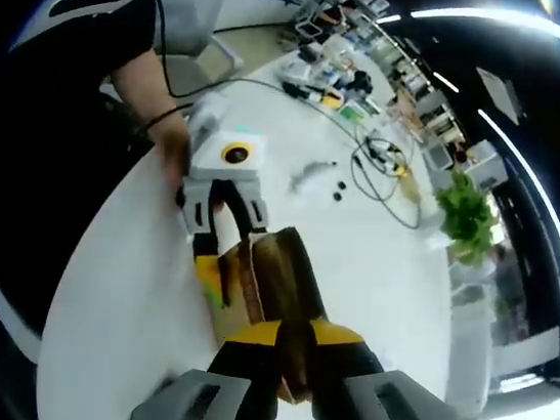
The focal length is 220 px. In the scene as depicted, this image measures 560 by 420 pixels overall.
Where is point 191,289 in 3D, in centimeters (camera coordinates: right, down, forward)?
(-11.0, 9.6, 24.0)

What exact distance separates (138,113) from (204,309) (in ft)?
1.00

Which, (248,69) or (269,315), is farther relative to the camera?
(248,69)

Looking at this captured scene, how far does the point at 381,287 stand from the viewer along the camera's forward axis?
44.9 cm

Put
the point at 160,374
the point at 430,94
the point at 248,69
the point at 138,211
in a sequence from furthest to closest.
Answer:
1. the point at 430,94
2. the point at 248,69
3. the point at 138,211
4. the point at 160,374

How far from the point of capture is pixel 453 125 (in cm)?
377.3

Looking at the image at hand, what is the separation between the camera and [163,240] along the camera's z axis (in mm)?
245

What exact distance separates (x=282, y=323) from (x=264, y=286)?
2.7 cm

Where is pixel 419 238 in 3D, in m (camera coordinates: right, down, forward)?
(0.532, 0.101, 0.706)

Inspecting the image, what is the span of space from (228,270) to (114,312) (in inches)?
6.32

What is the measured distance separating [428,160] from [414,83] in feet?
10.22

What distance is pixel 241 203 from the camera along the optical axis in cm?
23.6

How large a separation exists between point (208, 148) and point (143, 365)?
247mm

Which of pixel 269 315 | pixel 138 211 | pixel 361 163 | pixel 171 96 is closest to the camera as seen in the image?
pixel 269 315

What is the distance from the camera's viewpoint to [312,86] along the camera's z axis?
598 mm

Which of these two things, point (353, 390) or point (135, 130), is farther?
point (135, 130)

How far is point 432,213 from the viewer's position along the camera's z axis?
0.91 m

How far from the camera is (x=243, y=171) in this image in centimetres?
22.5

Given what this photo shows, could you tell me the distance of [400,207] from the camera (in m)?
0.69

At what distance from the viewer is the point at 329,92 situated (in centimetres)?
61.5

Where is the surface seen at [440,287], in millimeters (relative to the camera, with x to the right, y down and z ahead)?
(681, 320, 695)

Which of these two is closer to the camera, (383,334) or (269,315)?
(269,315)

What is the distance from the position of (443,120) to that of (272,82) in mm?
5574
